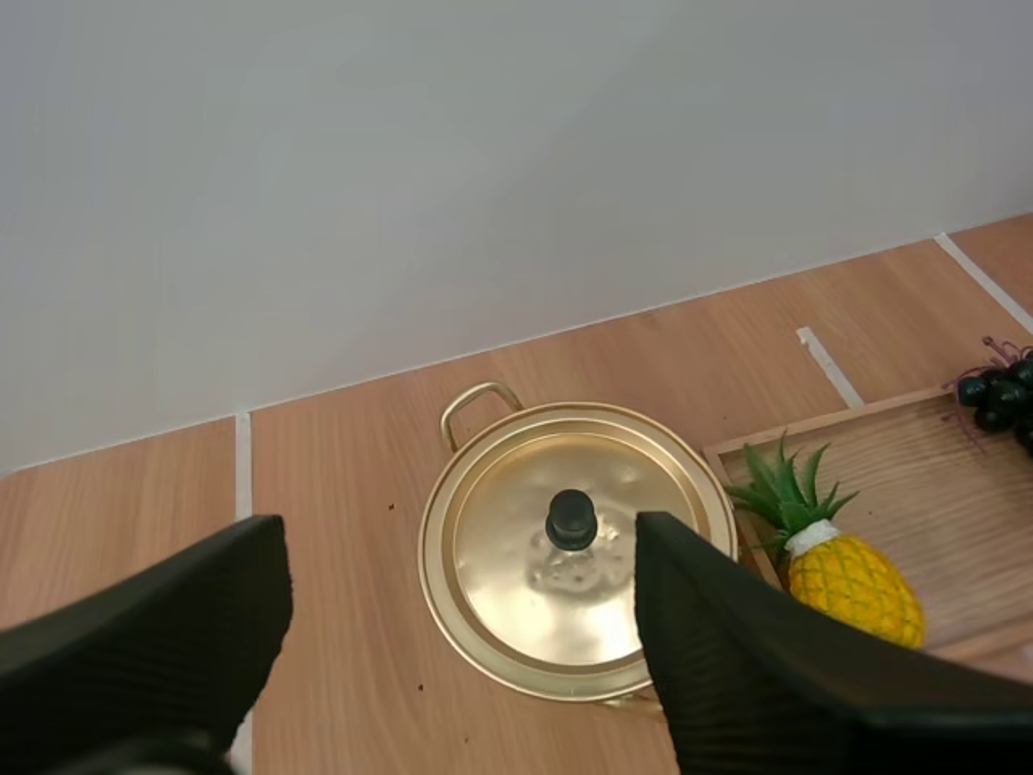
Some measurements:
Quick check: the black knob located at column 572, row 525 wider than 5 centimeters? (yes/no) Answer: No
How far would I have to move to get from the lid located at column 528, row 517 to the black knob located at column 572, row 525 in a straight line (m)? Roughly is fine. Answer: I'd say 0.04 meters.
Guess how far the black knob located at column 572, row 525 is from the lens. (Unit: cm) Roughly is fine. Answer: It's 32 centimeters away.
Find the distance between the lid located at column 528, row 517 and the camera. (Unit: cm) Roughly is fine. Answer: Maybe 35 centimeters.
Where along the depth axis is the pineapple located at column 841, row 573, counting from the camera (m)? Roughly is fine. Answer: Roughly 0.32 meters.
